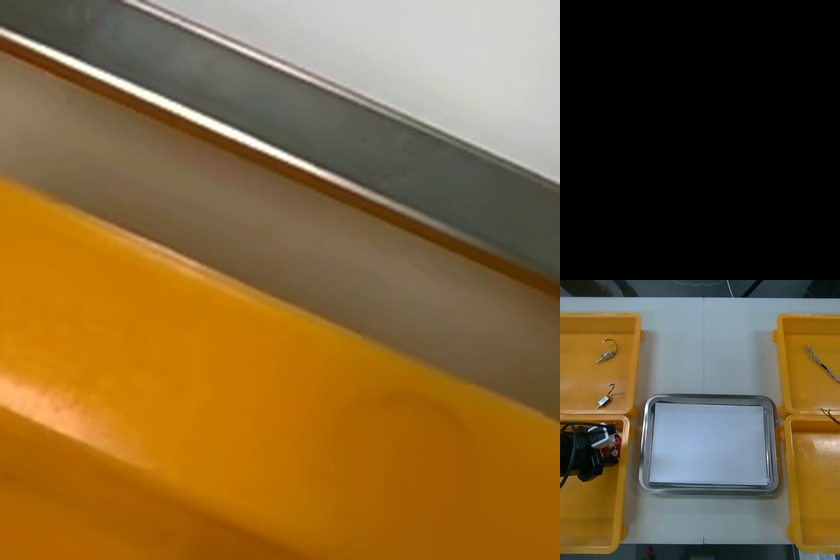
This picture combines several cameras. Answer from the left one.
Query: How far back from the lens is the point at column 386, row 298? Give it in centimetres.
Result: 15.1
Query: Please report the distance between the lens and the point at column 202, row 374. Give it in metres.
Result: 0.081
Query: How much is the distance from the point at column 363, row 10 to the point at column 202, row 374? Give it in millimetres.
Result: 92
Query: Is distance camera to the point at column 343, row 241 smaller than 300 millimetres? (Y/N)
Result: Y.
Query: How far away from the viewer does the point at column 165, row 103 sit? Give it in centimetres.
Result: 12.3
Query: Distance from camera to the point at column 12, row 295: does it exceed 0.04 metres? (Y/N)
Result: Y.
